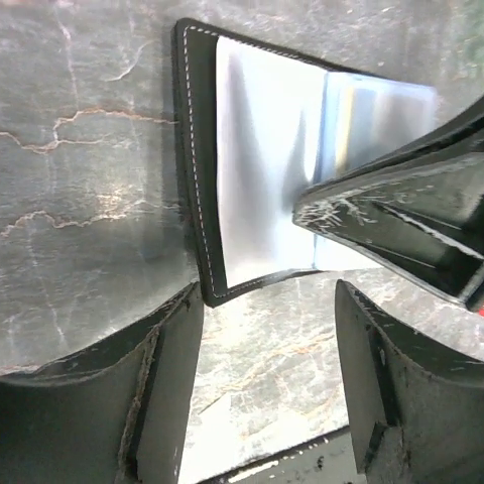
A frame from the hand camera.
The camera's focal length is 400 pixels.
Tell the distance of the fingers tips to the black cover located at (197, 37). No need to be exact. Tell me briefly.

Around 10 cm, I'd say.

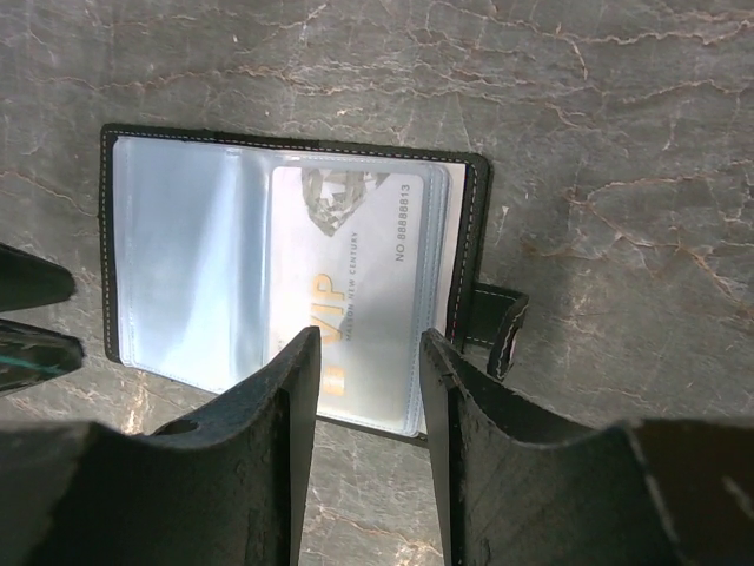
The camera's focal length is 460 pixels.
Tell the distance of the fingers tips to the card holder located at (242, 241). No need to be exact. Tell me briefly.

Around 6 cm, I'd say.

